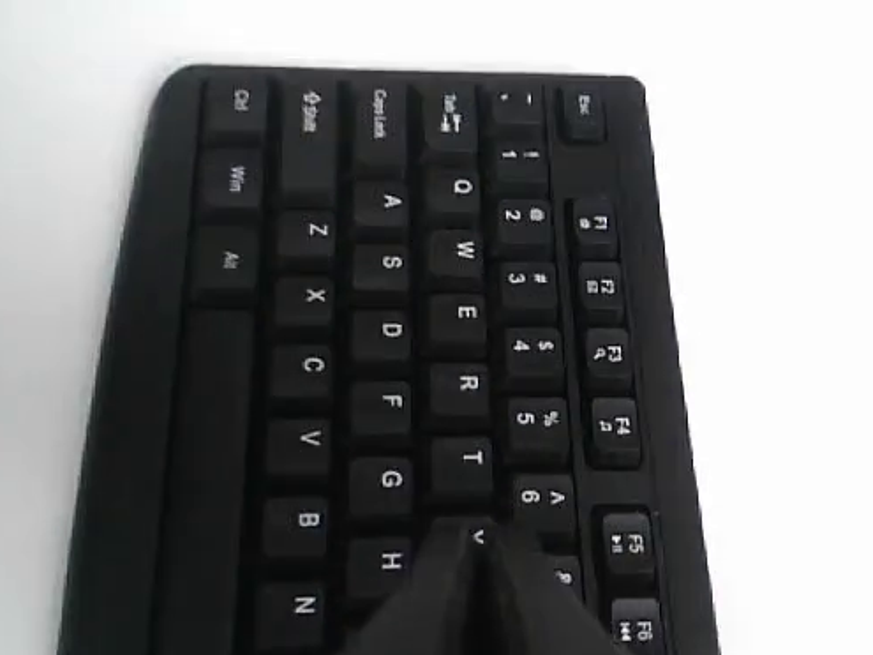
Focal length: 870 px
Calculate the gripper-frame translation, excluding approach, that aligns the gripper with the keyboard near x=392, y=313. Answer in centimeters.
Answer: 1.9 to the left, 1.5 up
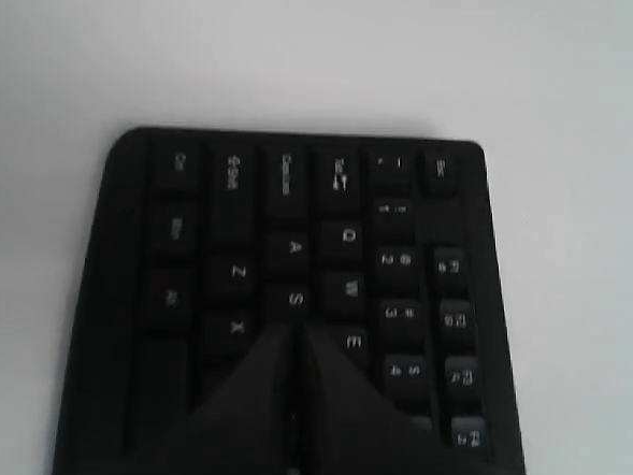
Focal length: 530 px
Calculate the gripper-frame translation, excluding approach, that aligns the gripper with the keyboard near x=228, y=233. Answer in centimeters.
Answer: 2.1 to the left, 1.2 up
